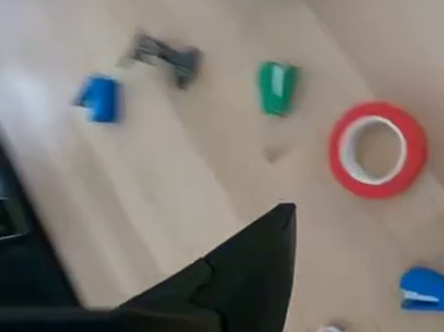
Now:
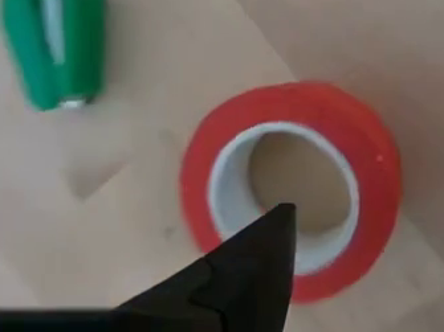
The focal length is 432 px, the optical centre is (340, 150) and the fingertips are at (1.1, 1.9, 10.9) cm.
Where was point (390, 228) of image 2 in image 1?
[420, 169]
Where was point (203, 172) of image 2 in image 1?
[339, 140]
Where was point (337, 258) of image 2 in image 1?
[392, 179]
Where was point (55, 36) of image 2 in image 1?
[277, 83]
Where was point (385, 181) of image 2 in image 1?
[419, 148]
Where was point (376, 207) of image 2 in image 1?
[413, 159]
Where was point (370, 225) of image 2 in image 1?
[409, 163]
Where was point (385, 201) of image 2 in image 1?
[418, 157]
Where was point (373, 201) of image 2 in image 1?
[411, 152]
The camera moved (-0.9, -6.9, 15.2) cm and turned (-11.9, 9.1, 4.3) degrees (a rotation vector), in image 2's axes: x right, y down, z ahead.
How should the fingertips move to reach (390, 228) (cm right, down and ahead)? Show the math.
Same point in image 1: (420, 169)
Lens distortion: small
Without the rotation = (420, 169) rotated by (11.9, -9.1, -4.3) degrees = (349, 75)
Disparity in y = 75 − 228 = -153 px
Pixels from centre = 75 − 150 = -75 px
Depth = (focal length × move down − pixels from centre × move ahead) ÷ disparity = (432 × (-6.9) − (-75) × 15.2) ÷ (-153) = (-2980.8 − (-1140)) ÷ (-153) = -1840.8 ÷ (-153) = 12.0 cm
Right of the camera = (x − centre x) × depth ÷ focal length = (390 − 340) × 12.0 ÷ 432 = 1.4 cm
Down from the camera = (y − centre y) × depth ÷ focal length = (228 − 150) × 12.0 ÷ 432 = 2.2 cm
From the fingertips = (right, down, depth) − fingertips = (1.4, 2.2, 12.0) − (1.1, 1.9, 10.9) = (0.3, 0.3, 1.1) cm
If I closed now, would that point be between the fingertips? maybe
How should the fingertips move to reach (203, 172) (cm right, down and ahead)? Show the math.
Same point in image 1: (339, 140)
Lens distortion: small
Without the rotation = (339, 140) rotated by (11.9, -9.1, -4.3) degrees = (264, 50)
Disparity in y = 50 − 172 = -122 px
Pixels from centre = 50 − 150 = -100 px
Depth = (focal length × move down − pixels from centre × move ahead) ÷ disparity = (432 × (-6.9) − (-100) × 15.2) ÷ (-122) = (-2980.8 − (-1520)) ÷ (-122) = -1460.8 ÷ (-122) = 12.0 cm
Right of the camera = (x − centre x) × depth ÷ focal length = (203 − 340) × 12.0 ÷ 432 = -3.8 cm
Down from the camera = (y − centre y) × depth ÷ focal length = (172 − 150) × 12.0 ÷ 432 = 0.6 cm
From the fingertips = (right, down, depth) − fingertips = (-3.8, 0.6, 12.0) − (1.1, 1.9, 10.9) = (-4.9, -1.3, 1.1) cm
If I closed now, would that point be between the fingertips? maybe
